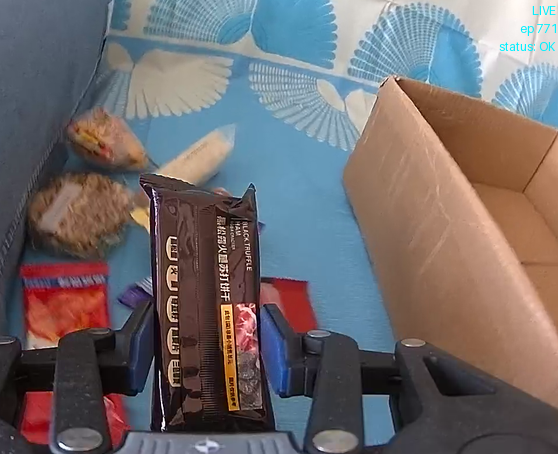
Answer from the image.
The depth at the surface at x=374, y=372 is 0.097 m.
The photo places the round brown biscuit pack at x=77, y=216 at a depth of 0.300 m.
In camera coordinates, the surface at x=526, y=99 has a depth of 0.720 m.
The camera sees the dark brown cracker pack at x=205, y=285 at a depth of 0.151 m.
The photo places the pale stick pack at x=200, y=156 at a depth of 0.365 m.
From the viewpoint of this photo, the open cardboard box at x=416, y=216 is 0.330 m away.
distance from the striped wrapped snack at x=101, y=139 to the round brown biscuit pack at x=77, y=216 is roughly 0.073 m
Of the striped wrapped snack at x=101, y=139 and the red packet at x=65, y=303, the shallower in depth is the red packet.
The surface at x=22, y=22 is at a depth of 0.262 m.
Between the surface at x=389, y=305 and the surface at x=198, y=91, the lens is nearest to the surface at x=389, y=305.
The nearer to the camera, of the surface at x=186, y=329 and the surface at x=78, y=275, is the surface at x=186, y=329.
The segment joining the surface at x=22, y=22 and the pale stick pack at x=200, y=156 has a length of 0.189 m.
